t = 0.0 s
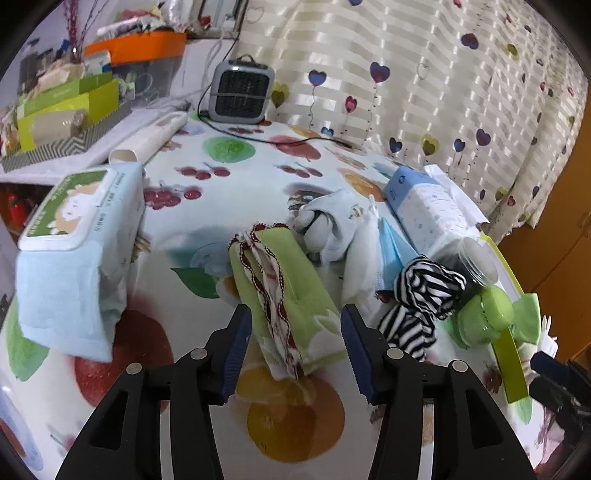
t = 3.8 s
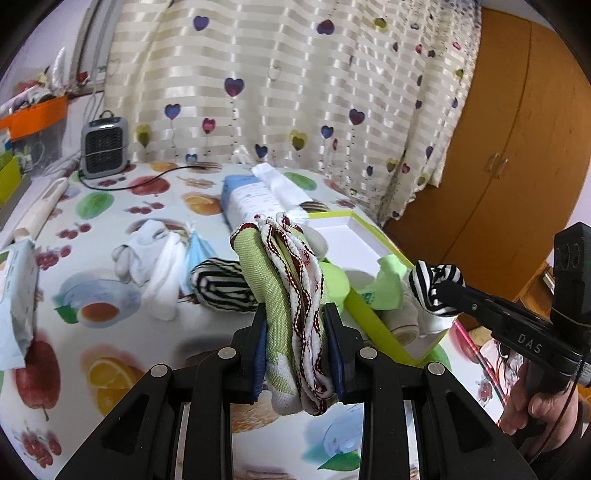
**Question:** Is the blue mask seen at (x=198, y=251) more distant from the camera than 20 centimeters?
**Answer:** yes

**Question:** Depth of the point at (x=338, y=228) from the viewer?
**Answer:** The camera's distance to the point at (x=338, y=228) comes out to 43.1 centimeters.

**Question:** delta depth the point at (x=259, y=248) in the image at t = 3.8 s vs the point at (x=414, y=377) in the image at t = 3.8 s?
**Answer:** Depth-wise, the point at (x=259, y=248) in the image at t = 3.8 s exceeds the point at (x=414, y=377) in the image at t = 3.8 s by 5.7 centimeters.

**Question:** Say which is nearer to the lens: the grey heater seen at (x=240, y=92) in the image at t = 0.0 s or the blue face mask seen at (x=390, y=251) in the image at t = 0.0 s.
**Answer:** Of the grey heater seen at (x=240, y=92) in the image at t = 0.0 s and the blue face mask seen at (x=390, y=251) in the image at t = 0.0 s, the shallower in depth is the blue face mask.

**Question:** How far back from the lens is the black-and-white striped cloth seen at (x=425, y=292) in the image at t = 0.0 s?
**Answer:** From where the picture was taken, the black-and-white striped cloth seen at (x=425, y=292) in the image at t = 0.0 s is about 17.0 centimeters away.

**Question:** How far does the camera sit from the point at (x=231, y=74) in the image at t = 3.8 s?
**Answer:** The camera is separated from the point at (x=231, y=74) in the image at t = 3.8 s by 49.5 centimeters.

